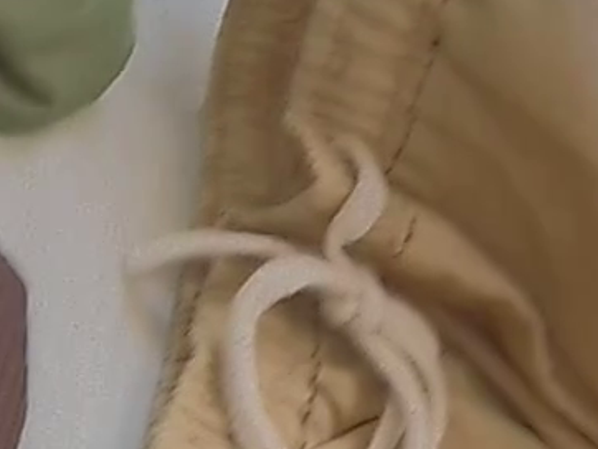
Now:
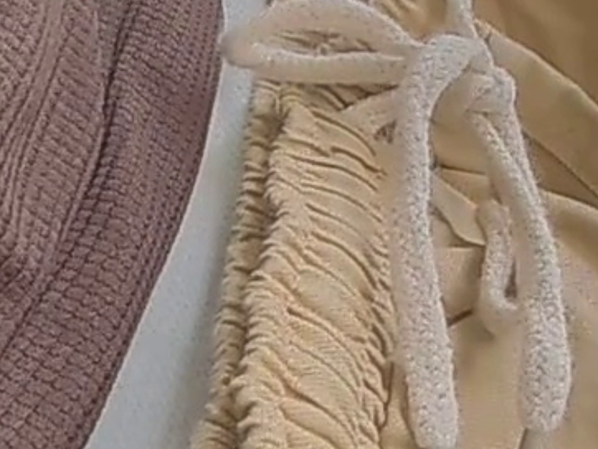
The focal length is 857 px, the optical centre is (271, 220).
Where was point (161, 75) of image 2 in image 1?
out of view
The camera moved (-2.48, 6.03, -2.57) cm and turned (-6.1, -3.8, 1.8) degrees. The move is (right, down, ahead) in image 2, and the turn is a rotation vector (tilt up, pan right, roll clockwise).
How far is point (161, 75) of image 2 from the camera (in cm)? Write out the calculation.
Match in image 1: out of view, so can't triangulate
Estimated depth: about 16.3 cm
